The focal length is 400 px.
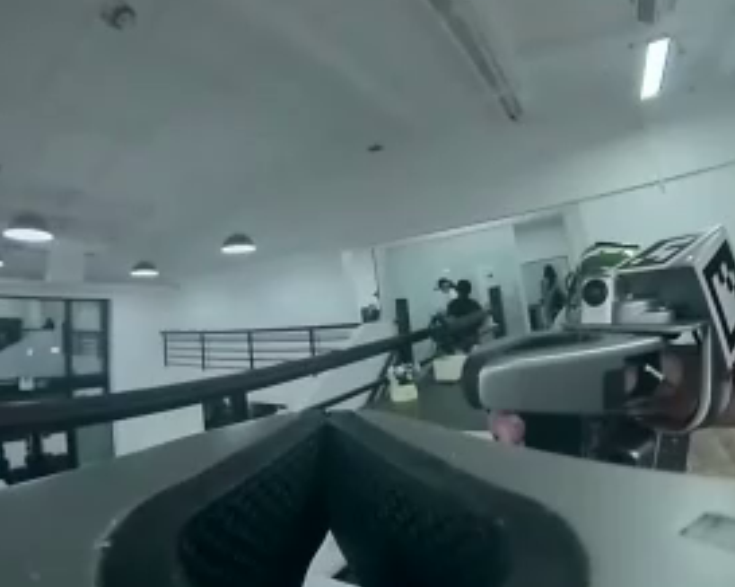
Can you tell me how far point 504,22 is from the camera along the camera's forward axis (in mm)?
2803

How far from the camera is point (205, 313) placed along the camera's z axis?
585.2cm

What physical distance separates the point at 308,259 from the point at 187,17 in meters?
3.724

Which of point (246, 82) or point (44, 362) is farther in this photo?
point (44, 362)

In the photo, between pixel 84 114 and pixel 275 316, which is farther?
pixel 275 316

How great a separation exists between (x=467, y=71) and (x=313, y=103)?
5.176 ft

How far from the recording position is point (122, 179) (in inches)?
172.85

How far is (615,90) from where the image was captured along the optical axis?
13.408 ft

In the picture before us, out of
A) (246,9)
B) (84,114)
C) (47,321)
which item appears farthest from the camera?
(47,321)

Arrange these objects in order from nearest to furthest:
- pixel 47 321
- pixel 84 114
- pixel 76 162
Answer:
pixel 84 114, pixel 76 162, pixel 47 321

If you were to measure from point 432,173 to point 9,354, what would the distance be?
21.502 feet

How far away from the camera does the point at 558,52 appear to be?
3.305 m

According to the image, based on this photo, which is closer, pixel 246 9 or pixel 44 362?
pixel 246 9

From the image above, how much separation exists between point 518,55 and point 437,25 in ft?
3.366

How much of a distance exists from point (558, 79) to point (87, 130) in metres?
5.025

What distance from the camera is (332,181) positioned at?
536.3 cm

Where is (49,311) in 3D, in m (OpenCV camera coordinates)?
(-4.648, 0.480, 5.059)

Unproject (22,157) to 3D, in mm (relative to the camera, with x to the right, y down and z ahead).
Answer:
(-3749, -1319, 3318)

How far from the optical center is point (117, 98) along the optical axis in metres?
2.951

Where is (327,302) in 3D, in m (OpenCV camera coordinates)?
(-0.549, 0.138, 5.656)

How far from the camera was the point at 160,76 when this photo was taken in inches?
112.45

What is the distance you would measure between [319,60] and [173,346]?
4880mm

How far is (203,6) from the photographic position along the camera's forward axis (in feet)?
7.122
